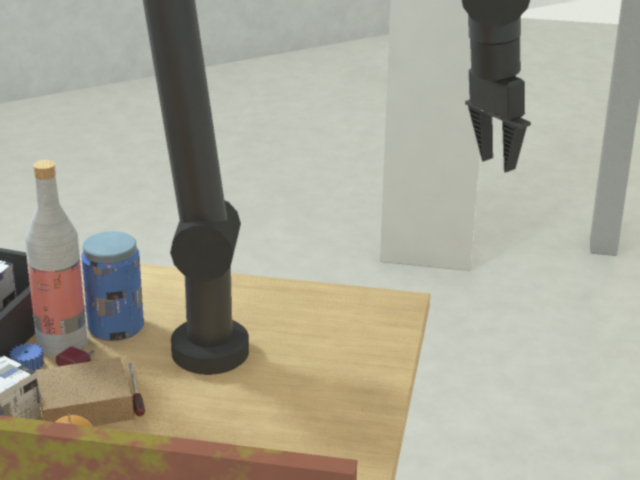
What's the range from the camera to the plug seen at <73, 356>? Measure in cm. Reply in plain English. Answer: Somewhere near 176 cm.
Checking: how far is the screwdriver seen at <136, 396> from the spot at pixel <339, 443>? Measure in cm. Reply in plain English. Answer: Somewhere around 30 cm.
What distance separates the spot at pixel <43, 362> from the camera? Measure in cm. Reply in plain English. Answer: Maybe 178 cm.
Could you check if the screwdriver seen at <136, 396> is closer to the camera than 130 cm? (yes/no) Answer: No
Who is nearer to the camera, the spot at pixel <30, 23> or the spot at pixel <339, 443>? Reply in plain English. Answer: The spot at pixel <339, 443>, it seems.
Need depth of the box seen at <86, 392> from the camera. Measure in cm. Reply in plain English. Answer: I'd say 165 cm.
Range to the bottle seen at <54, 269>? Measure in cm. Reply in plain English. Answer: Maybe 173 cm.
